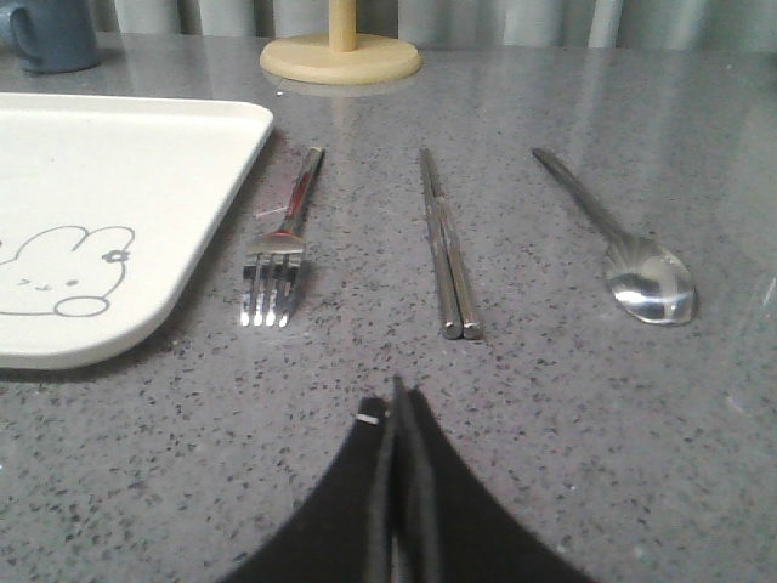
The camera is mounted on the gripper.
(1) Which side would I find the fork at (273, 255) on relative to my fingers, left or right?
Solution: left
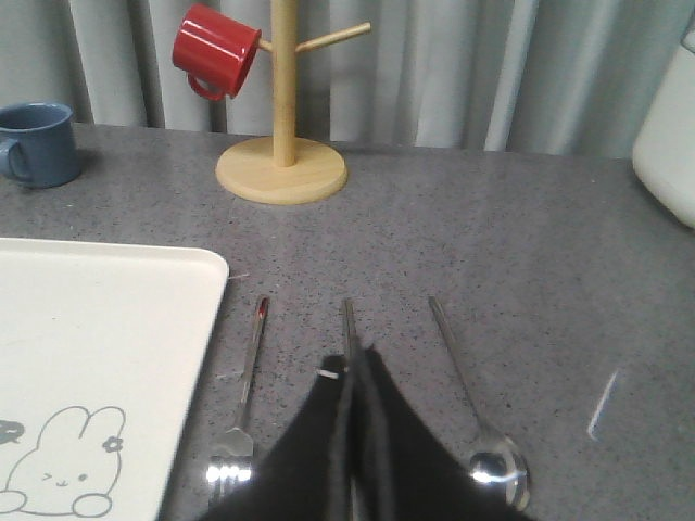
(2) Which side would I find the spoon at (497, 467) on relative to my fingers, left or right?
Solution: right
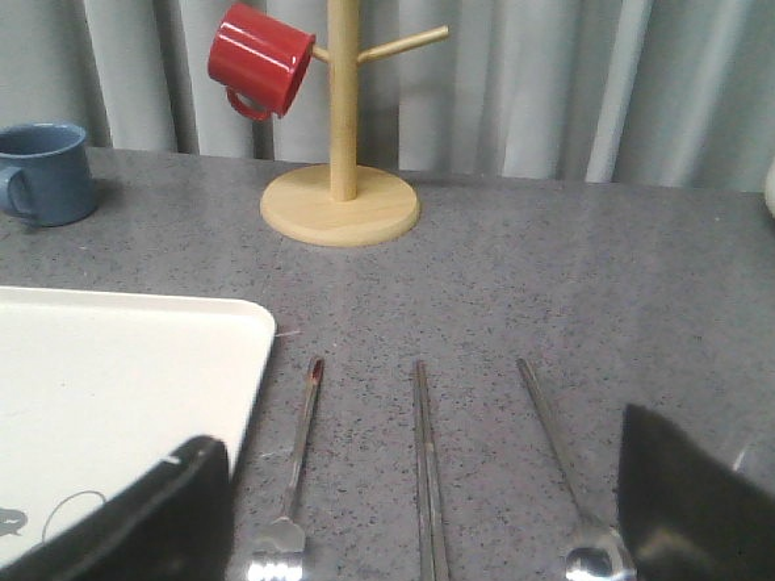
(3) Which side would I find the fork at (276, 571) on relative to my fingers, left or right?
Solution: left
